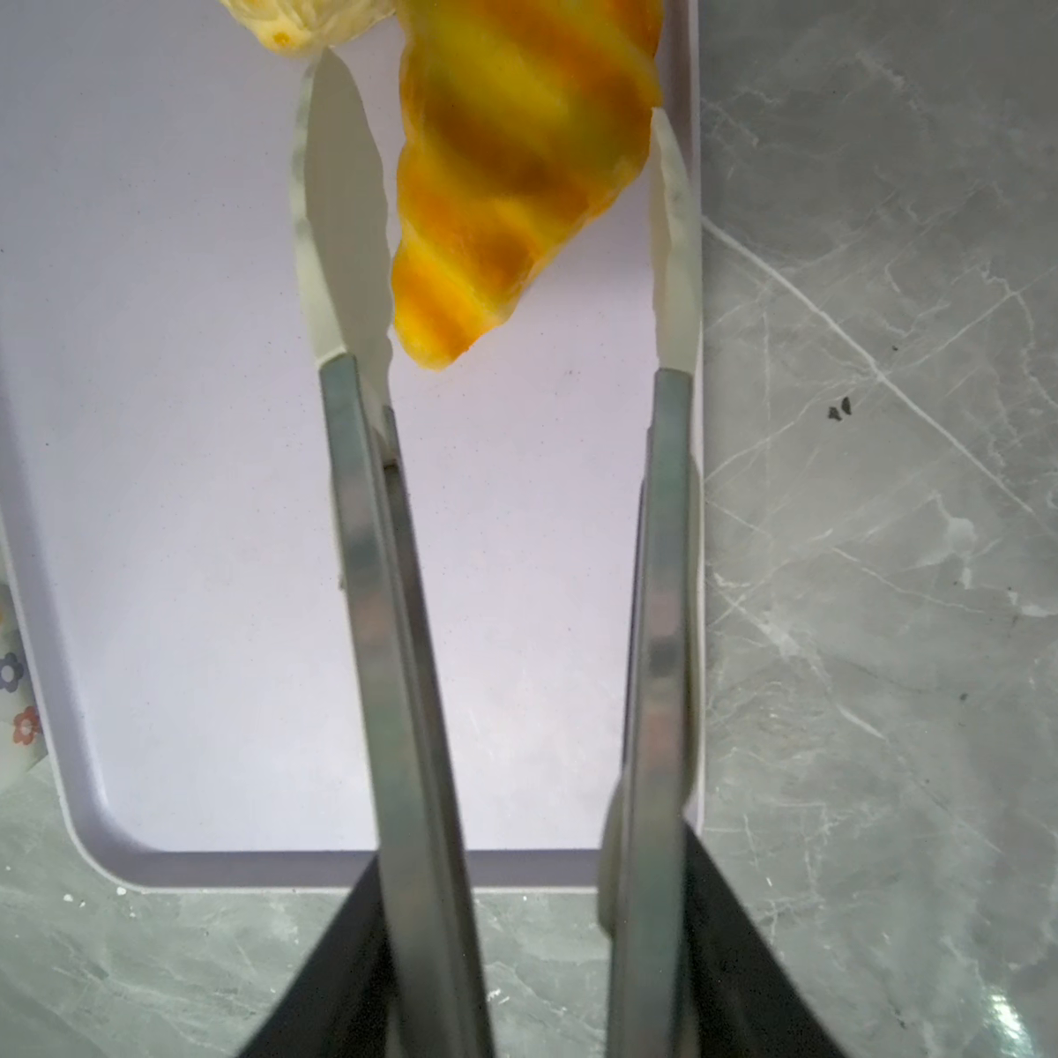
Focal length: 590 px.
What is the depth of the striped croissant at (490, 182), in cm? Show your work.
True size ~ 6.4 cm
Edge pixels: (398, 180), (624, 186)
Size in pixels = sqrt((624 - 398)**2 + (186 - 180)**2) = 226 px
Distance = focal length * true size / size in pixels = 590 * 6.4 / 226 = 16.7 cm
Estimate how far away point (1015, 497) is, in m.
0.219
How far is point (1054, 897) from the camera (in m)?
0.246
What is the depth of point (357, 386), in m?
0.091
